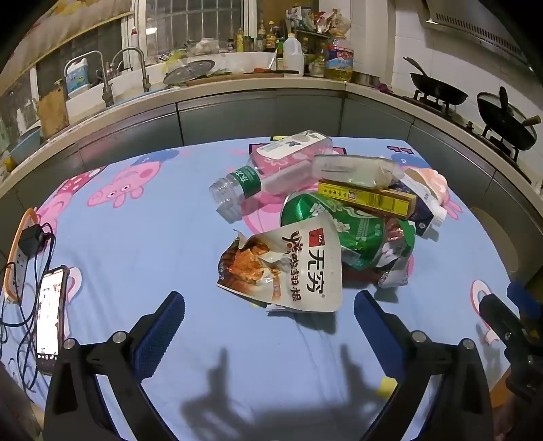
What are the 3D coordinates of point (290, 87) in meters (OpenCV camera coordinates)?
(0.091, -0.591, 0.687)

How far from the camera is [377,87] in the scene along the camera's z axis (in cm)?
84.7

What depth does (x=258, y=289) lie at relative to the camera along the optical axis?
18.9 cm

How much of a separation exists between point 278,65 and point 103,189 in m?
1.088

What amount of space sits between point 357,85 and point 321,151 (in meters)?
0.783

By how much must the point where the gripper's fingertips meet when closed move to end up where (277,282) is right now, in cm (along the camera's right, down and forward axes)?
(0.9, 0.9, 5.1)

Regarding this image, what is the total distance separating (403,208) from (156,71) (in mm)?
1244

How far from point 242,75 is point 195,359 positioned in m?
0.896

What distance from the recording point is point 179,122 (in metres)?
0.603

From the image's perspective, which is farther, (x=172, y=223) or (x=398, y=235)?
(x=172, y=223)

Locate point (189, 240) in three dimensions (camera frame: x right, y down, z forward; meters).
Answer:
(-0.098, 0.008, 0.247)

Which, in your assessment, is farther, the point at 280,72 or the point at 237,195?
the point at 280,72

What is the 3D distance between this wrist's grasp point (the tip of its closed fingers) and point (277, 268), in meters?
0.057

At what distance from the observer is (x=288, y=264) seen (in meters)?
0.178

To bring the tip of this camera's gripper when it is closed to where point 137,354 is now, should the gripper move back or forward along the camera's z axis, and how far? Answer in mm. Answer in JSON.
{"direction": "back", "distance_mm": 73}

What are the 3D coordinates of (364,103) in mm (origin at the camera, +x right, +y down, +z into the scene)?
(439, -590, 740)

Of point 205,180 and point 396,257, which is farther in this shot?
point 205,180

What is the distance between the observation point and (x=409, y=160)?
1.309 feet

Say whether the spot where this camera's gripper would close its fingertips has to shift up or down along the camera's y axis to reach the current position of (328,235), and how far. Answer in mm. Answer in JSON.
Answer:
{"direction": "up", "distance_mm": 33}

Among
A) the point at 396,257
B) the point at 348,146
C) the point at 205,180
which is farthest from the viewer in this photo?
the point at 348,146

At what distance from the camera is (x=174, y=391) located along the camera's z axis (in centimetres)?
13.4

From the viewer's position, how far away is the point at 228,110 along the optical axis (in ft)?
2.153

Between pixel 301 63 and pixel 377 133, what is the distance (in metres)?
0.531

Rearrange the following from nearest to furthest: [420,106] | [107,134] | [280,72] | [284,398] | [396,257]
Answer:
[284,398] < [396,257] < [107,134] < [420,106] < [280,72]

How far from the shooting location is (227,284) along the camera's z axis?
0.664 feet

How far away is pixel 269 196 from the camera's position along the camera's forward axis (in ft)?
0.986

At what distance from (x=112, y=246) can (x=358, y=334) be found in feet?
1.074
